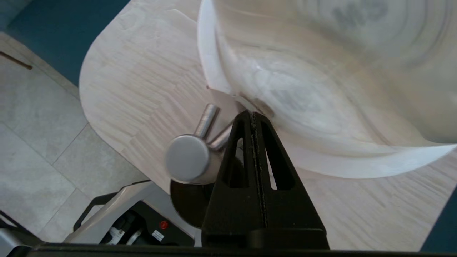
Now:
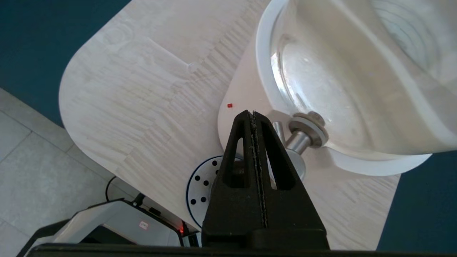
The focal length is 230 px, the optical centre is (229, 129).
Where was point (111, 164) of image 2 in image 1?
[120, 145]
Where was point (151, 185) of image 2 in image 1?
[153, 167]
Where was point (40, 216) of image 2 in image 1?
[101, 186]
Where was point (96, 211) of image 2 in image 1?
[137, 188]
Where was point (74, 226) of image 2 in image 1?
[121, 199]
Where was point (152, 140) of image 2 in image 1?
[156, 123]
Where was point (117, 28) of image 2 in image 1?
[131, 12]
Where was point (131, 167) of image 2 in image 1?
[136, 149]
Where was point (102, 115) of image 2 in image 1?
[114, 98]
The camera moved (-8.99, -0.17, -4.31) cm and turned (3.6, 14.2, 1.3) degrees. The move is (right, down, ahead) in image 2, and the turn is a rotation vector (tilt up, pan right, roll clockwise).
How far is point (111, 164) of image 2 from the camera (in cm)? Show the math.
Match in image 1: (120, 145)
Lens distortion: small
Corrected for the turn = (120, 145) rotated by (-3.6, -14.2, -1.3) degrees = (38, 167)
Shift in x = 38 - 111 = -73 px
Pixels from centre = 38 - 229 = -191 px
Depth = (focal length * move right - pixels from centre * move ahead) / shift = (230 * (-8.99) - (-191) * (-4.31)) / (-73) = (-2067.7 - 823.21) / (-73) = -2890.91 / (-73) = 39.6 cm
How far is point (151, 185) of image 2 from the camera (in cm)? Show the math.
Match in image 1: (153, 167)
Lens distortion: small
Corrected for the turn = (153, 167) rotated by (-3.6, -14.2, -1.3) degrees = (82, 191)
Shift in x = 82 - 151 = -69 px
Pixels from centre = 82 - 229 = -147 px
Depth = (focal length * move right - pixels from centre * move ahead) / shift = (230 * (-8.99) - (-147) * (-4.31)) / (-69) = (-2067.7 - 633.57) / (-69) = -2701.27 / (-69) = 39.1 cm
